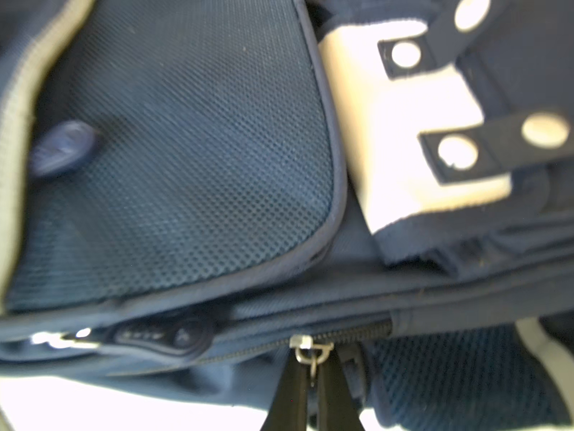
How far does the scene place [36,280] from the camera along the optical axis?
72 millimetres

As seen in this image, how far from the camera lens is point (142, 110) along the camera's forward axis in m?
0.091

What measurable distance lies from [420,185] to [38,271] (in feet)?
0.389

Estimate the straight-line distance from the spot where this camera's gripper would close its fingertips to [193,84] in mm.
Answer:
105

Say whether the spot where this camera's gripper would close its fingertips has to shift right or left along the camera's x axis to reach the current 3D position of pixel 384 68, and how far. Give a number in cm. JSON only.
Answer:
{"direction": "right", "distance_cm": 3.6}

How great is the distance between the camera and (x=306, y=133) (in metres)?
0.088

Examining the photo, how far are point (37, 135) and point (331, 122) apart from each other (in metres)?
0.099

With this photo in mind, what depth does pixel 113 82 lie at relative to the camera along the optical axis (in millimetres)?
98

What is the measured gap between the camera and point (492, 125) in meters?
0.082

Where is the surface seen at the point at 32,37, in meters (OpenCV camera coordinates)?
(-0.092, -0.061, 0.096)

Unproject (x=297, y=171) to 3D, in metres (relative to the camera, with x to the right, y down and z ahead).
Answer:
(0.004, -0.015, 0.084)

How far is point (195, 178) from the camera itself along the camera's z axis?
0.264ft

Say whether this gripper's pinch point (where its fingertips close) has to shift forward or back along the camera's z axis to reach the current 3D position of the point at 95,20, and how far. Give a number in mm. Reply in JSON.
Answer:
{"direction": "forward", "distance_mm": 19}

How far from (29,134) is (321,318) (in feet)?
0.375

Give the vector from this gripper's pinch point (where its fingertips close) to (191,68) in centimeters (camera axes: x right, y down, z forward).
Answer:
(-4.7, -10.4, 0.4)

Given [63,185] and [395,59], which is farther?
[395,59]

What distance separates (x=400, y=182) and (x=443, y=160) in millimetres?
16

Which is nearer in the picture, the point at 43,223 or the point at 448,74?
the point at 43,223

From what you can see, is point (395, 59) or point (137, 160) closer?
point (137, 160)

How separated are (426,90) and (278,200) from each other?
0.258ft

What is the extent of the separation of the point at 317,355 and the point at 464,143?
0.285ft

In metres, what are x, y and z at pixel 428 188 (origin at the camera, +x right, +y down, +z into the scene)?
(0.051, -0.009, 0.082)

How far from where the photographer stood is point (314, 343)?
84 mm

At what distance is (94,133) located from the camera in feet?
0.272

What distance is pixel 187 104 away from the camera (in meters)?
0.092
